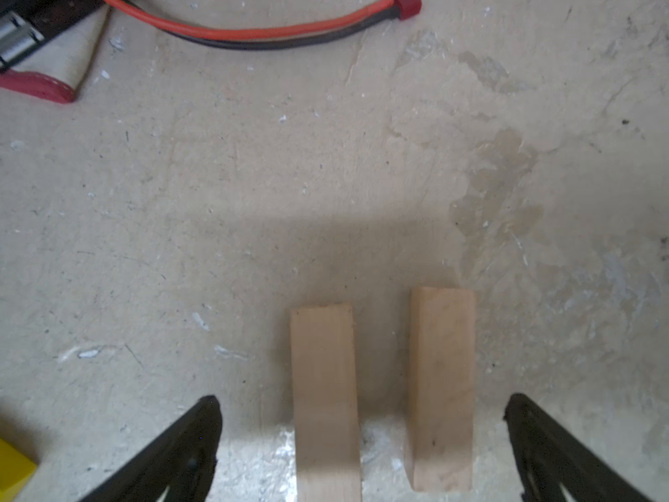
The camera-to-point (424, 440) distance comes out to 11.3 cm.
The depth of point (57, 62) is 12.8 cm.
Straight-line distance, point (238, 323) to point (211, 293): 1.7 cm.
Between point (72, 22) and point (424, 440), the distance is 21.6 cm.
